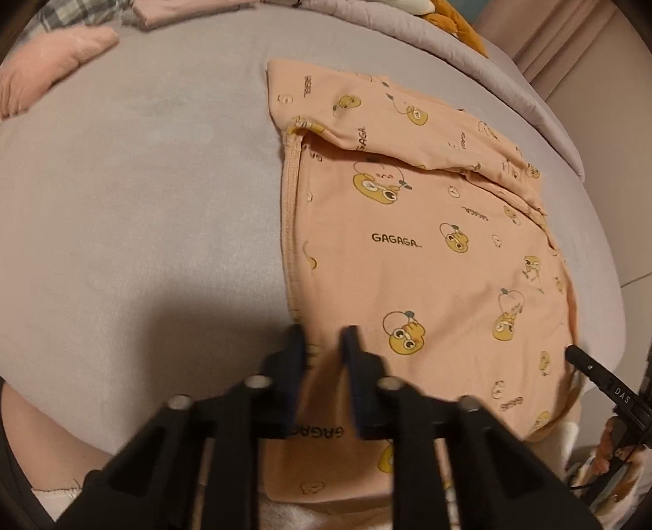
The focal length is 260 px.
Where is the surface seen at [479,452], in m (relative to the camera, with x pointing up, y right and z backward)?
(-0.048, 0.040, -0.045)

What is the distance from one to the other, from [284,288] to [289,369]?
0.046 metres

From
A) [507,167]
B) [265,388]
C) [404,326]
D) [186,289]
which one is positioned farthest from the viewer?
[507,167]

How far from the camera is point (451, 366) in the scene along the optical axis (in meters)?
0.126

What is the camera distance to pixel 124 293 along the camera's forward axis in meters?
0.097

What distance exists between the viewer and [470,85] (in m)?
0.416

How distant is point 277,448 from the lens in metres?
0.090

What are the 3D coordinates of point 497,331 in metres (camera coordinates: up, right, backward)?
(-0.046, 0.119, -0.146)

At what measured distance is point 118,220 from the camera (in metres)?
0.108

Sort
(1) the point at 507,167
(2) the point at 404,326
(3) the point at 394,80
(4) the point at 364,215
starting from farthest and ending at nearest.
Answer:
(3) the point at 394,80
(1) the point at 507,167
(4) the point at 364,215
(2) the point at 404,326

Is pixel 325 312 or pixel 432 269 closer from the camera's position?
pixel 325 312

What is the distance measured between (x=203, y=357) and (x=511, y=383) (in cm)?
19.5

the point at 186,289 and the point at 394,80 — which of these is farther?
the point at 394,80

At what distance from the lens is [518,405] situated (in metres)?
0.130

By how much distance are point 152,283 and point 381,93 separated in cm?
23.9

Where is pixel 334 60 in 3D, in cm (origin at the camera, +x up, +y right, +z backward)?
(26.1, 1.0, -25.4)

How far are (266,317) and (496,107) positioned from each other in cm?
64.4

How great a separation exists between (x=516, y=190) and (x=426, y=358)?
24.3 centimetres

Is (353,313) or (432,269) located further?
(432,269)

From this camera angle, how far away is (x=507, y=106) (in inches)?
19.04

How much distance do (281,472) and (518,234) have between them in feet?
0.894

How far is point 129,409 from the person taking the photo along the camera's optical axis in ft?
0.253

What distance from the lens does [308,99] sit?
0.189 m
